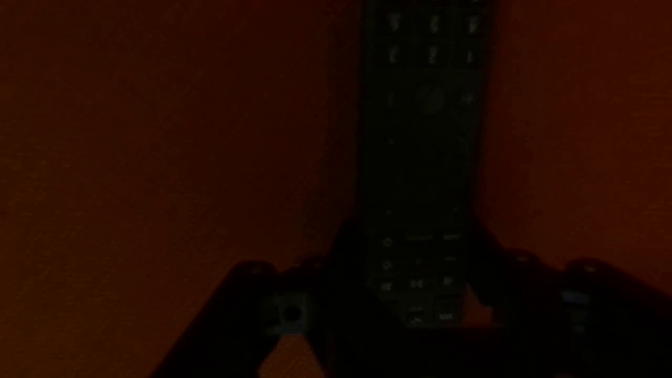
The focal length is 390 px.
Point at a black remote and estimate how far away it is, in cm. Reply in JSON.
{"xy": [426, 34], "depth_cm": 12.6}
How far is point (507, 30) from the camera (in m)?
0.148
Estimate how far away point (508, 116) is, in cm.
15.5
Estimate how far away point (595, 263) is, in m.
0.120
